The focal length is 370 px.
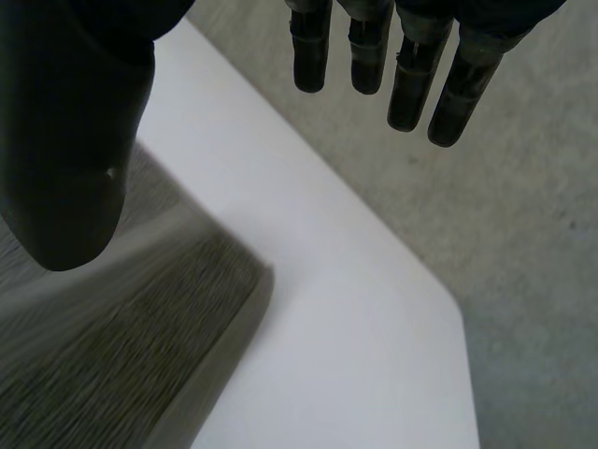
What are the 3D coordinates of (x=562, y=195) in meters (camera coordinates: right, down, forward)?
(0.393, -0.039, 0.535)

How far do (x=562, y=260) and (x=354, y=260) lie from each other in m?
0.35

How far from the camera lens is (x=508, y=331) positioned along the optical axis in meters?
0.62

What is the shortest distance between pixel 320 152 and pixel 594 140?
39.3cm

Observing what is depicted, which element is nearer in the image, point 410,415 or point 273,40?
point 410,415

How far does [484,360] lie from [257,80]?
2.091ft

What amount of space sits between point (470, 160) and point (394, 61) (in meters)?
0.19

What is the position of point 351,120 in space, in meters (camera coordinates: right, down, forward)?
(0.092, -0.166, 0.603)

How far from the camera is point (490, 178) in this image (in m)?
0.56

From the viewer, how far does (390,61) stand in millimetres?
555

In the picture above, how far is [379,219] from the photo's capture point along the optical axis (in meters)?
0.63

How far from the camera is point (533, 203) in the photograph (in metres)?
0.55

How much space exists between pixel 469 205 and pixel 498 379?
1.089 feet

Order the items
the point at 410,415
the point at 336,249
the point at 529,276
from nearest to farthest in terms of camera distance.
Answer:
1. the point at 410,415
2. the point at 336,249
3. the point at 529,276

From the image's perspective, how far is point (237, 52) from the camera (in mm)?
630

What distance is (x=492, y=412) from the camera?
0.68 meters

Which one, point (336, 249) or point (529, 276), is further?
point (529, 276)

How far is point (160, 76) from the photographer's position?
423 millimetres

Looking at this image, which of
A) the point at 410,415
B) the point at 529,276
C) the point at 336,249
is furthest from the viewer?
the point at 529,276

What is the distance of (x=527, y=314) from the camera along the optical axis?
1.987 feet

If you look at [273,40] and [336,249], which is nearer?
[336,249]

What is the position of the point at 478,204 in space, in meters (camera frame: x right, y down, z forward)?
(0.289, -0.027, 0.578)
